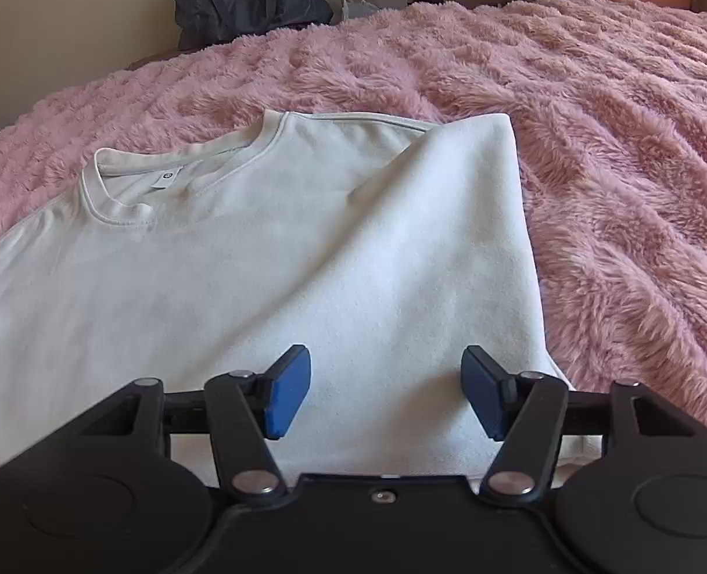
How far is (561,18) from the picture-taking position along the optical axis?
1.669 feet

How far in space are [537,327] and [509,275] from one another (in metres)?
0.032

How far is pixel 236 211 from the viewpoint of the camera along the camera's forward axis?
0.258 metres

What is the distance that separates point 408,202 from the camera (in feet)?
0.774

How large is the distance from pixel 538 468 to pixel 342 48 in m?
0.569

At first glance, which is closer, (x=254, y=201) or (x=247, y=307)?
(x=247, y=307)

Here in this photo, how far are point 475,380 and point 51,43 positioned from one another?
199.4 centimetres

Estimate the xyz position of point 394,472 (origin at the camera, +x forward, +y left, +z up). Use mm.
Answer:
(148, -14, -68)

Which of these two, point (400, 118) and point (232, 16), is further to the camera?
point (232, 16)

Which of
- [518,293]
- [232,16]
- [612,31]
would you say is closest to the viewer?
[518,293]

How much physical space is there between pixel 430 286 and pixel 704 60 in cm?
54.7

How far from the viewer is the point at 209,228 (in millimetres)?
252

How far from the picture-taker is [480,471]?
140 millimetres

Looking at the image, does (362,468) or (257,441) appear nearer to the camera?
(257,441)

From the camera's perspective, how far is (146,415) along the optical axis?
0.248 feet

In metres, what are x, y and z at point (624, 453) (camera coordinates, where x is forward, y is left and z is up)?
(0.056, -0.043, -0.028)

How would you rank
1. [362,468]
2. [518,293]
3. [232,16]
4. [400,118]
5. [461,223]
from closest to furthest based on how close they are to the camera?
1. [362,468]
2. [518,293]
3. [461,223]
4. [400,118]
5. [232,16]

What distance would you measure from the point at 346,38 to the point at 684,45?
51.7 cm

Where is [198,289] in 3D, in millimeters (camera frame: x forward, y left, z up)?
(219, 82, -2)

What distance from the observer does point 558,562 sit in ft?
0.135

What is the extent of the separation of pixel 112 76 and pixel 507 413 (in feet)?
2.836

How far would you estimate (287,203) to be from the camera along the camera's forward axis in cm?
25.9

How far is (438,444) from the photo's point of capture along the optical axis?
15.1cm
